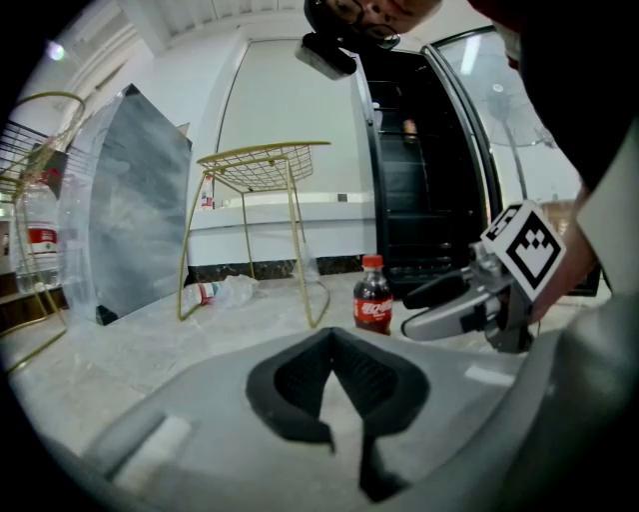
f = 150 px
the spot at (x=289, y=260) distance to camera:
76 cm
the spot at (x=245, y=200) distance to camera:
90 cm
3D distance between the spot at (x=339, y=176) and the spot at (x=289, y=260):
68 cm
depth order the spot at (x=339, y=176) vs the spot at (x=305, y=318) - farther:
The spot at (x=339, y=176)
